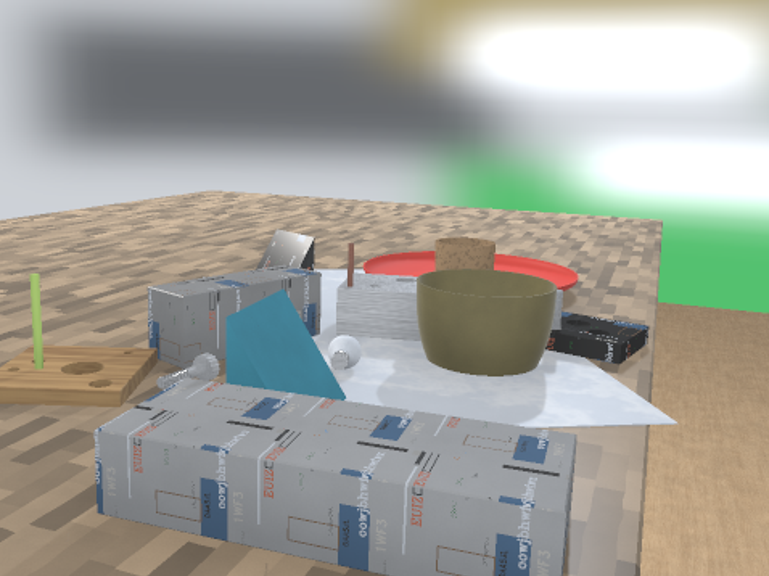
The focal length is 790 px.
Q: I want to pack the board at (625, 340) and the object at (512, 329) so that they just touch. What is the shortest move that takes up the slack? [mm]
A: About 9mm
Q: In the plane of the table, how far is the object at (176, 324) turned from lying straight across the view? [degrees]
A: About 50 deg
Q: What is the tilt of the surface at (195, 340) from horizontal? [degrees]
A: About 90 deg
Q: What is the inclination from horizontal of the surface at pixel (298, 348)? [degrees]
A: About 57 deg
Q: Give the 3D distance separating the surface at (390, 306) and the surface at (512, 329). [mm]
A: About 130mm
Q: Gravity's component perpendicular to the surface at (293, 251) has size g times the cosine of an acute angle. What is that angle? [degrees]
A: About 58 deg
